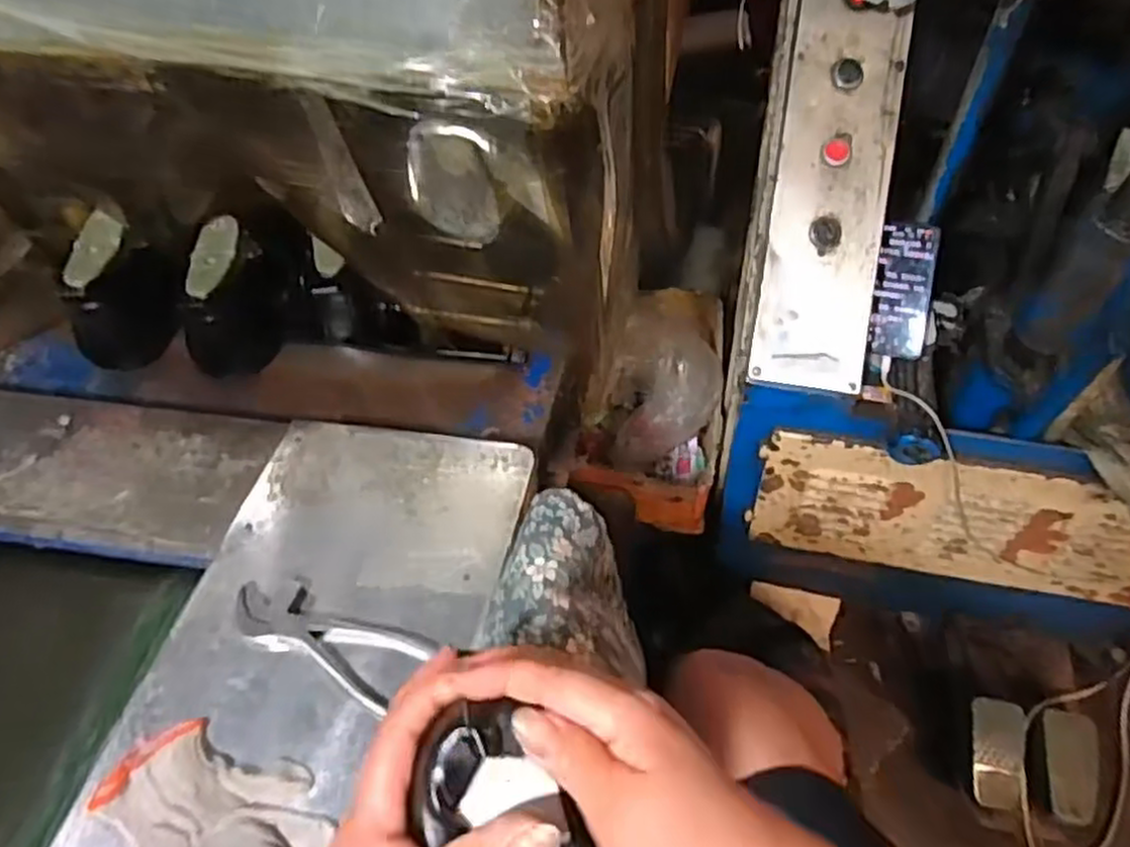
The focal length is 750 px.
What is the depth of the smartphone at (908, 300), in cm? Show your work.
Edges: (910, 223), (896, 359)
Actual size parallel to the image plane ≈ 16.2 cm
Size in pixels = √((910 − 896)² + (359 − 223)²) = 137 px
Depth = focal length × actual size / size in pixels = 750 × 16.2 / 137 = 88.7 cm
